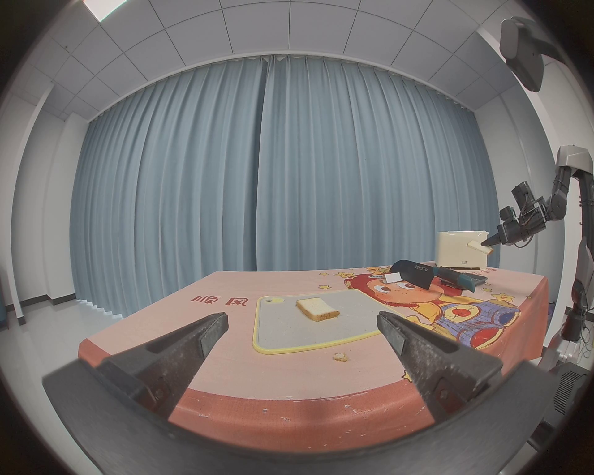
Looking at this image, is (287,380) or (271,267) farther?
(271,267)

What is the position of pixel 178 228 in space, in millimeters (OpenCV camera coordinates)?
(-960, -70, 1133)

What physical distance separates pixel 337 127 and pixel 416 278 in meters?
1.324

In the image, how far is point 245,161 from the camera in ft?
3.719

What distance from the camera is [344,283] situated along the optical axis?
482mm

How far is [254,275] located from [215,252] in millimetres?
719

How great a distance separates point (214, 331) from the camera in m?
0.083

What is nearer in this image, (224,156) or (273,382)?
(273,382)

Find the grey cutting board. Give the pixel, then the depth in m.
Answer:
(279, 324), 0.254 m

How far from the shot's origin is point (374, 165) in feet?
3.982

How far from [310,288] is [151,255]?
4.925ft

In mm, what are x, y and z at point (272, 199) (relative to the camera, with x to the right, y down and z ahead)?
(-184, -281, 1186)

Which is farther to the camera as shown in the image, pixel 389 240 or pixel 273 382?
pixel 389 240

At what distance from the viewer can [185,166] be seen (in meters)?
1.127

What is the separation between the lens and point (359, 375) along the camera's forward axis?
0.450 feet

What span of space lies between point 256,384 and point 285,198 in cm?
112.0

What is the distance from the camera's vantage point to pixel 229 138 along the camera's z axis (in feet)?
3.757

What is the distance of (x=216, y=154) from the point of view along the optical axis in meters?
1.141
